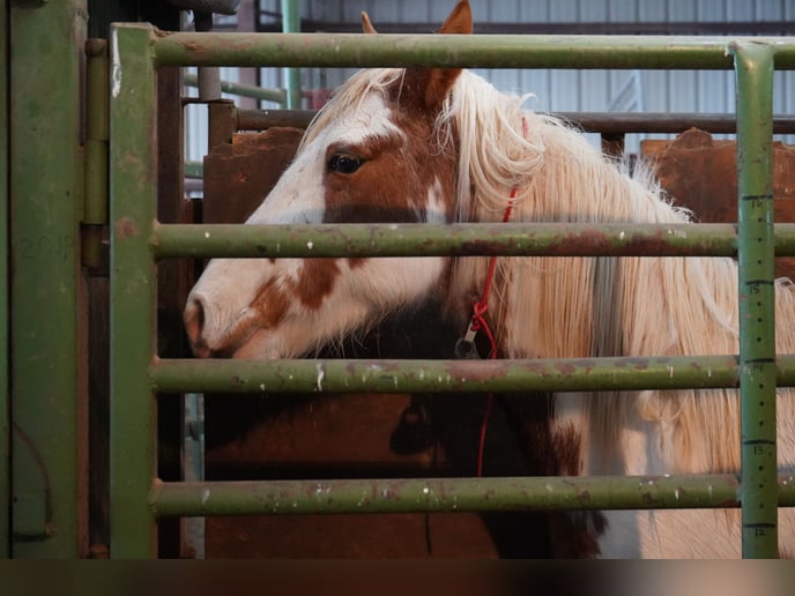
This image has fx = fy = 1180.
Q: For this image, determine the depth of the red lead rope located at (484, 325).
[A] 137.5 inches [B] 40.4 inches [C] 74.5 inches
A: C
